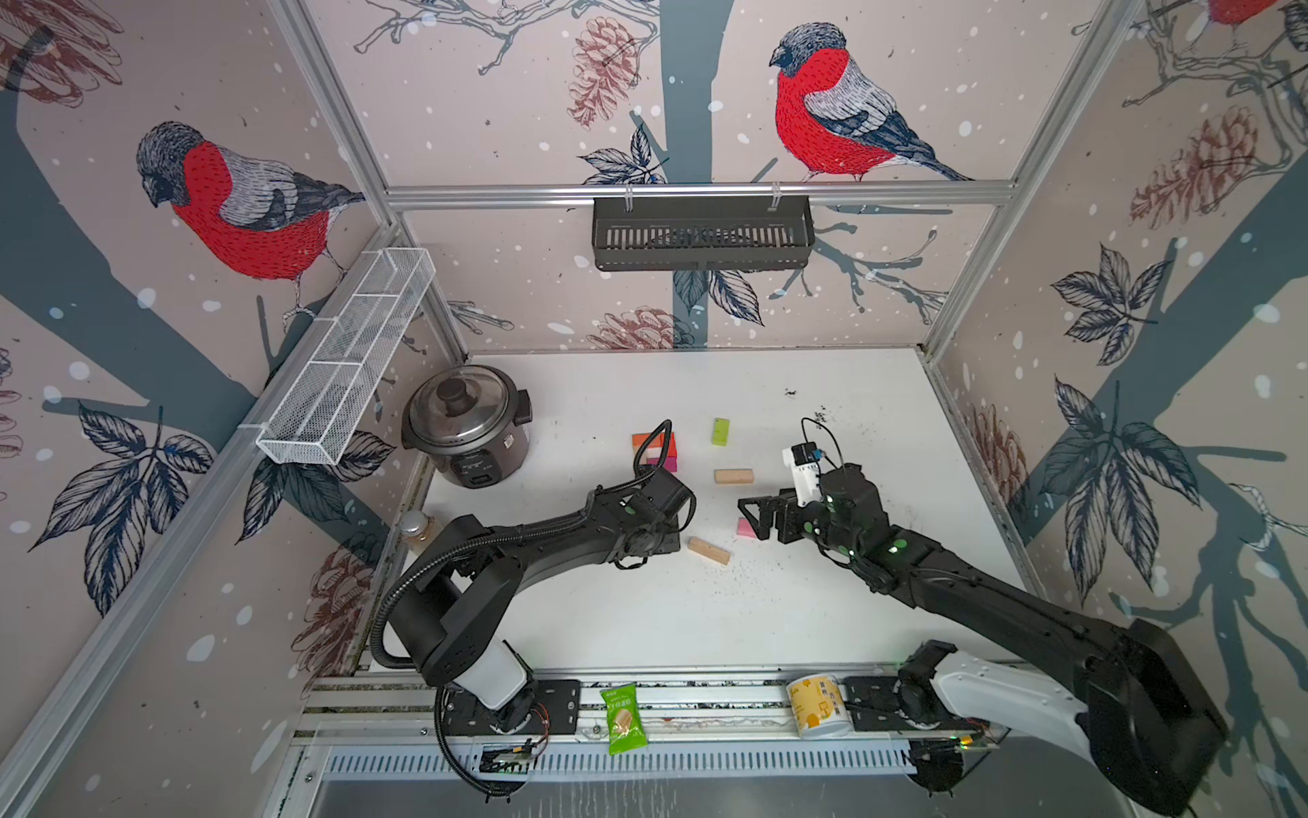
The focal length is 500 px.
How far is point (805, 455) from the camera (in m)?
0.74
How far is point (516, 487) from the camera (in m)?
0.99
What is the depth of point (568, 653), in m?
0.81
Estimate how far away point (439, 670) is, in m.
0.43
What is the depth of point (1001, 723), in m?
0.56
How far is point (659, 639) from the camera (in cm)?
81.8
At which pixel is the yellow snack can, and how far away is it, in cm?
(820, 707), 68.7 cm
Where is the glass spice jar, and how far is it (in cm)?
(413, 522), 84.0 cm
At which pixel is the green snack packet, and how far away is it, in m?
(622, 702), 0.739 m
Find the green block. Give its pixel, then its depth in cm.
(721, 427), 109.0 cm
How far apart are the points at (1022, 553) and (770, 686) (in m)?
0.57
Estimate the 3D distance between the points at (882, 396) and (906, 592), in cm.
63.7
